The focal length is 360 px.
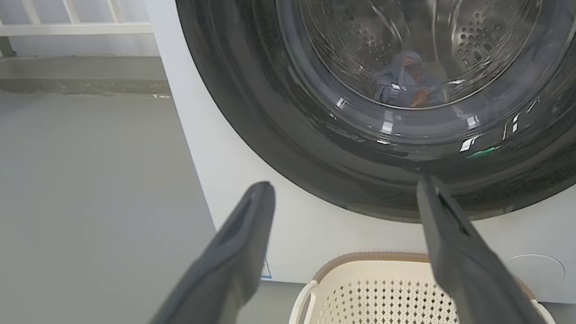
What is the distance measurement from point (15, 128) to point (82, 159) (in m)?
0.387

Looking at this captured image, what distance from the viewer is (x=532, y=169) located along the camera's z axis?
0.332 meters

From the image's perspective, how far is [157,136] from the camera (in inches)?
43.08

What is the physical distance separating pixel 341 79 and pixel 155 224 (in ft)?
1.850

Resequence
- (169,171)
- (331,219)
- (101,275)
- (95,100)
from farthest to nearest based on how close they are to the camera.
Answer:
(95,100) → (169,171) → (101,275) → (331,219)

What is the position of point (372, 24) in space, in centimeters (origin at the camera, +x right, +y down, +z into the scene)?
(8.6, -14.3, 35.6)

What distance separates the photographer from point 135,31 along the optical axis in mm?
1210

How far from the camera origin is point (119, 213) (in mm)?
850

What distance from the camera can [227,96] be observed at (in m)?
0.393

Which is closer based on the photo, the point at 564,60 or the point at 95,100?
the point at 564,60

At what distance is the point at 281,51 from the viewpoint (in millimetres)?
383

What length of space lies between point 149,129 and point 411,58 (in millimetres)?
939

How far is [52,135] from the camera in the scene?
1.181 m

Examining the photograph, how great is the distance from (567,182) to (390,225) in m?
0.224

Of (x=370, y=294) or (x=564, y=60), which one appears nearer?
(x=564, y=60)

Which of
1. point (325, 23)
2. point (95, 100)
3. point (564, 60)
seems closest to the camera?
point (564, 60)

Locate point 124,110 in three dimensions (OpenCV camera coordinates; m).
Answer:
(-0.524, -0.169, 1.261)

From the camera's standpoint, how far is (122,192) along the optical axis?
35.54 inches

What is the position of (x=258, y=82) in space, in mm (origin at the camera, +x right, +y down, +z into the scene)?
(-31, -83, 385)

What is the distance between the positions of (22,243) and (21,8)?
35.69 inches

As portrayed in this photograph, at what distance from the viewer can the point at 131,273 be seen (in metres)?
0.708

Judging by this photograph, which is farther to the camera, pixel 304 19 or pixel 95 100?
pixel 95 100

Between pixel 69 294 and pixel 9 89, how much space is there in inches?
44.22
